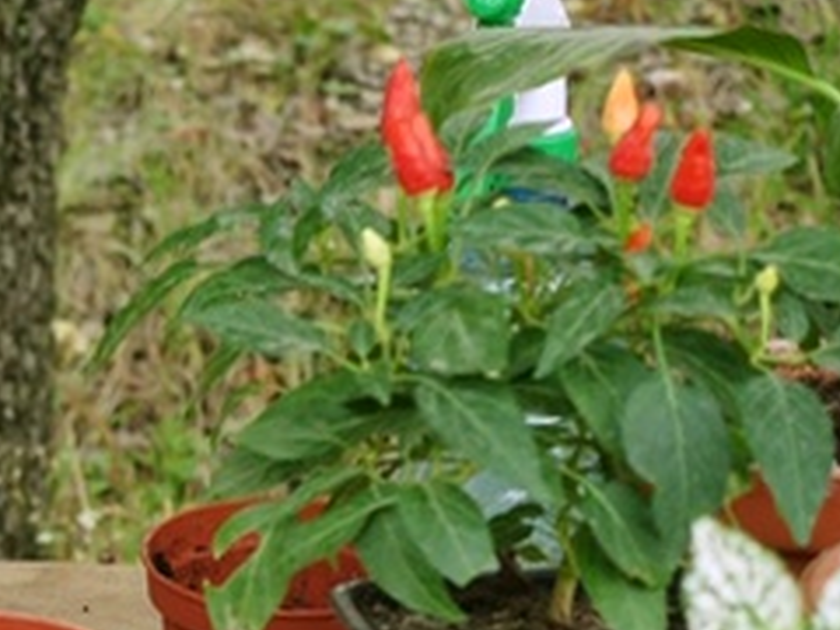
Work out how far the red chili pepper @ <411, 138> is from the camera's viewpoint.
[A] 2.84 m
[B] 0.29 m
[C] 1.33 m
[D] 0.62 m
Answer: C
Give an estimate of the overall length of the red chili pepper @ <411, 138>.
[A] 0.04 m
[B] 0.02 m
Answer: A
